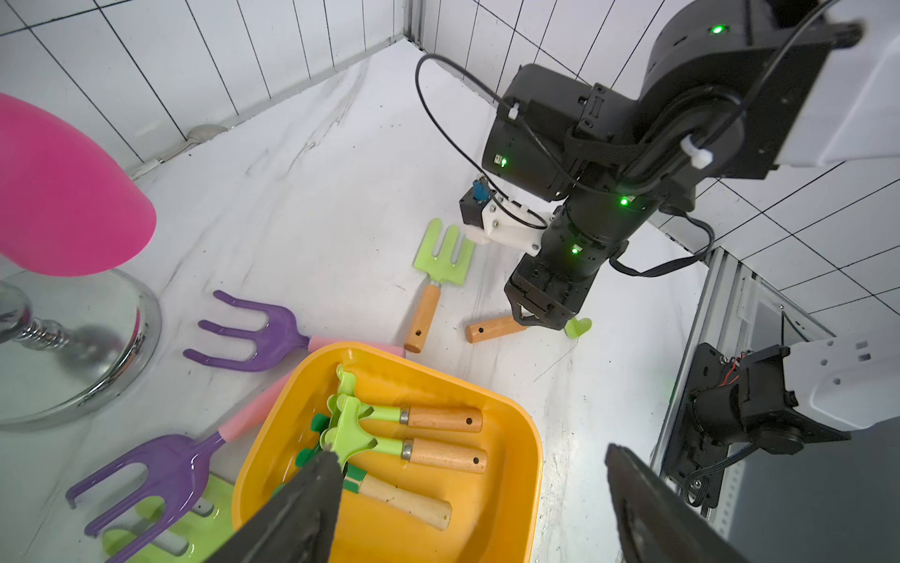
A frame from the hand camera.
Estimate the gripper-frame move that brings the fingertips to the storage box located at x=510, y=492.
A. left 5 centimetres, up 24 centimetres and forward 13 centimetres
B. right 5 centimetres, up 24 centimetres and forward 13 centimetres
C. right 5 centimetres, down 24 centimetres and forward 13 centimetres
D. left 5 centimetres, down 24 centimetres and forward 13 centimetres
C.

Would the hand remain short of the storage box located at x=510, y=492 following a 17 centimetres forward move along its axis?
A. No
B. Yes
A.

